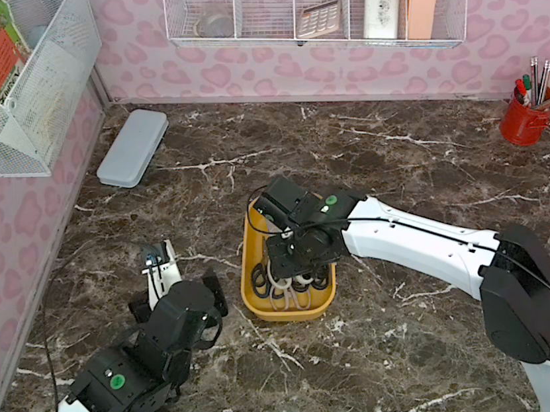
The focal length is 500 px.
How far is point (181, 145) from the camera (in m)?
1.15
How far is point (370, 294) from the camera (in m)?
0.92
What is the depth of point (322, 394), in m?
0.81
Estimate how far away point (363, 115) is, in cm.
120.3
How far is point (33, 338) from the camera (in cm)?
87.4
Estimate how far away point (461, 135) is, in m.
1.16
